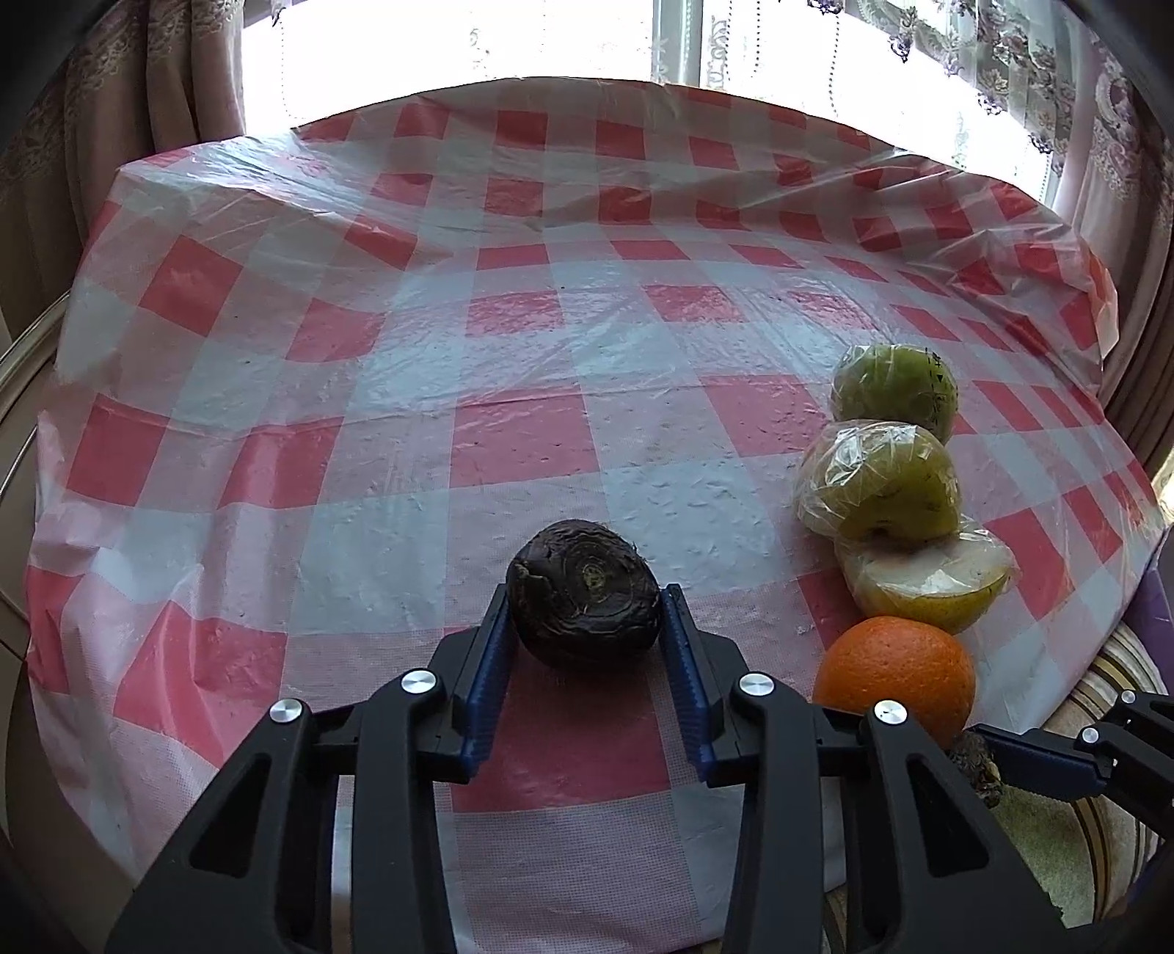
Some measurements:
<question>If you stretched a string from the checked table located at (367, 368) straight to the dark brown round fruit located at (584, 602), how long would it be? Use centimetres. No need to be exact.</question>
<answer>approx 19 cm</answer>
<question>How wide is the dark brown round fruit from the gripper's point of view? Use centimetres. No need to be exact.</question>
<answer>4 cm wide.</answer>
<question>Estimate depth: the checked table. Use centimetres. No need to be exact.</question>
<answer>Somewhere near 22 cm.</answer>
